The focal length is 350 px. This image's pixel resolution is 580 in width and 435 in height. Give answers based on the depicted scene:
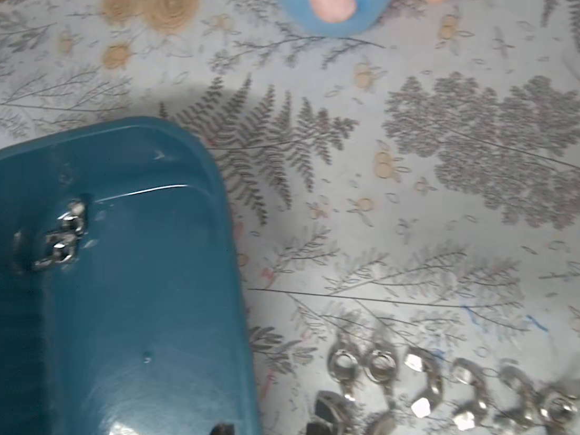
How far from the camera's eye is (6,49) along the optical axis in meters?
0.278

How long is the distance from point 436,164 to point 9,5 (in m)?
0.350

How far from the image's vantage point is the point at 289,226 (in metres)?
0.236

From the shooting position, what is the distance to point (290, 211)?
237 millimetres

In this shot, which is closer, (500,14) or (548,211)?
(548,211)

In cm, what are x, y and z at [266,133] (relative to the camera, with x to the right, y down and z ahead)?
(-1.7, -5.3, 24.8)

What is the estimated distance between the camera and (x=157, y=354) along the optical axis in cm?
22.4

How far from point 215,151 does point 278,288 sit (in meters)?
0.099

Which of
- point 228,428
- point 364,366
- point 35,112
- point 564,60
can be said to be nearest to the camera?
point 228,428

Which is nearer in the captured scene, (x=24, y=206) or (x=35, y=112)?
(x=24, y=206)

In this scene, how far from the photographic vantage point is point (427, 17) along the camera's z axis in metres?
0.254

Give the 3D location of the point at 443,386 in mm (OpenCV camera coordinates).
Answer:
(90, 94, 209)

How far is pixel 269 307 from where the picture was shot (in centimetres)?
22.7

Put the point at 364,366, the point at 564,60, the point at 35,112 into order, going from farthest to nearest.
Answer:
1. the point at 35,112
2. the point at 564,60
3. the point at 364,366

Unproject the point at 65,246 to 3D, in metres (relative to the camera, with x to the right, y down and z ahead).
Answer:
(-0.158, 0.020, 0.238)

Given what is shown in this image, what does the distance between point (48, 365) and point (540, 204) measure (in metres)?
0.332

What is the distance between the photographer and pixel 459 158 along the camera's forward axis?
0.236 metres

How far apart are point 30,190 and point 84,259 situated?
0.053 metres

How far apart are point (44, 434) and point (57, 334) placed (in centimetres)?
5.9

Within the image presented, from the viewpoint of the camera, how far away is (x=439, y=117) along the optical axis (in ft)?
0.792

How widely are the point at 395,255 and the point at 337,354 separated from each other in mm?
69

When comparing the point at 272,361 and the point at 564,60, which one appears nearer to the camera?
the point at 272,361

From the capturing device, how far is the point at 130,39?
10.64 inches
